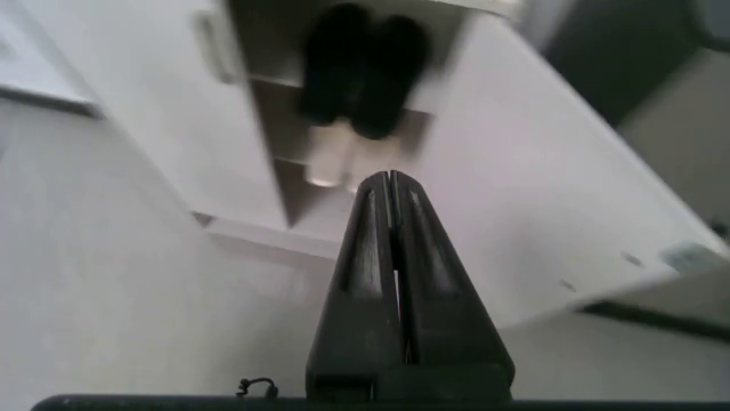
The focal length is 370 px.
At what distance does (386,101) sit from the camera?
1.786 ft

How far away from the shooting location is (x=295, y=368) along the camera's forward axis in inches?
34.14

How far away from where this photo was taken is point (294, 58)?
56.3 cm

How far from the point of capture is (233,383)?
2.850 feet

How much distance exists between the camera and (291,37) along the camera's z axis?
1.879ft

